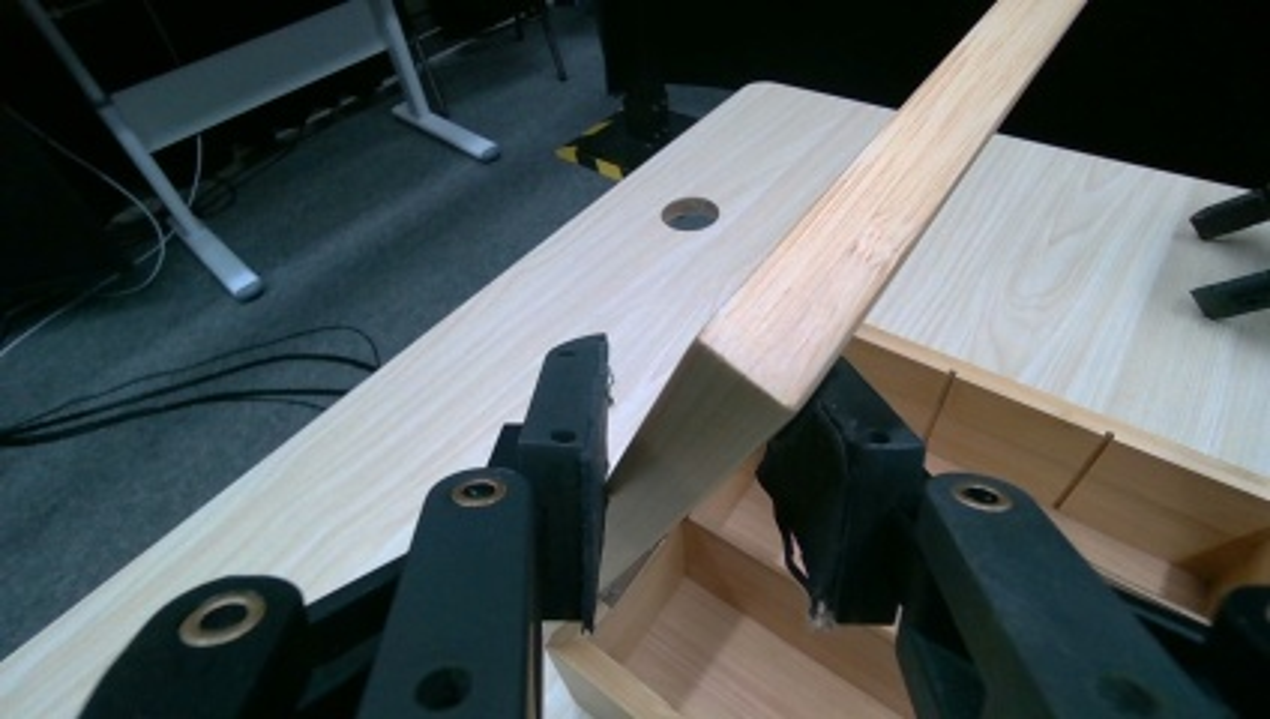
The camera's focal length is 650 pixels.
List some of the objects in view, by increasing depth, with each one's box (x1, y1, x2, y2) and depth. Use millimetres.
1. wooden compartment box: [551, 327, 1270, 719], 324 mm
2. white metal table frame: [21, 0, 500, 300], 1608 mm

